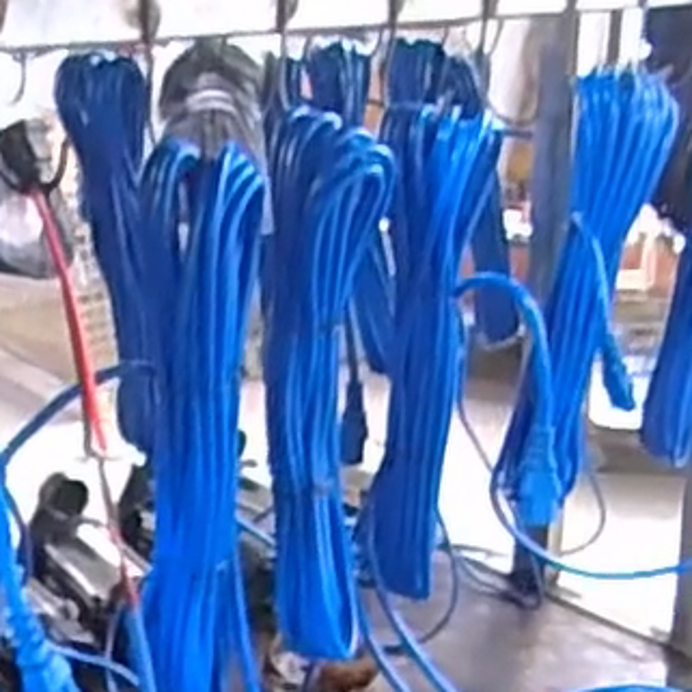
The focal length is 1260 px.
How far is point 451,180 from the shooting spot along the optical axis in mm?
799

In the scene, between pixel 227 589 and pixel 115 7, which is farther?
pixel 227 589

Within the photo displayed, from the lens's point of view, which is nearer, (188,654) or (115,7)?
(115,7)

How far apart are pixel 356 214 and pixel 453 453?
0.914m

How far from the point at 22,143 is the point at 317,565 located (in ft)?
1.104

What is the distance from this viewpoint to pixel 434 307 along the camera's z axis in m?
0.837

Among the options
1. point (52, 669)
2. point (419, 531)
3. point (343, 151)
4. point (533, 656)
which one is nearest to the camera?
point (52, 669)

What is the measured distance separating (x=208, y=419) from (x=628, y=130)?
40.3cm

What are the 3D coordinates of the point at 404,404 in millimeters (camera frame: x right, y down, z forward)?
(40, 40, 862)

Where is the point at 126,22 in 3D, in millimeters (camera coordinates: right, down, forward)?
(-116, -170, 676)

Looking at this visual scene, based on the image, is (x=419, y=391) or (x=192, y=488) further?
(x=419, y=391)

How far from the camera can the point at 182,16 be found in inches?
27.88

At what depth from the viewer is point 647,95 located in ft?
3.038

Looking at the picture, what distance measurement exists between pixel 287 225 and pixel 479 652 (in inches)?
31.85

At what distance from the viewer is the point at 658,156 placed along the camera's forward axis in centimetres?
93.8

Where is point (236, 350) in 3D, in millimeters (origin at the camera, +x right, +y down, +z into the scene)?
(-63, 3, 725)

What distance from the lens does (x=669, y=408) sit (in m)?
1.158

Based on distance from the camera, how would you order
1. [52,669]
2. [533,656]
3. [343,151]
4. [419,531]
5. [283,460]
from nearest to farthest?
1. [52,669]
2. [343,151]
3. [283,460]
4. [419,531]
5. [533,656]

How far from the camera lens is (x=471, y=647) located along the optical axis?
142.2 cm

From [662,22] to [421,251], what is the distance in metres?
0.438

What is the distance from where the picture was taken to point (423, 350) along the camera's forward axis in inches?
33.41

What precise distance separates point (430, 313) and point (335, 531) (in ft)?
0.517

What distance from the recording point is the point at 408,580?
90.1cm
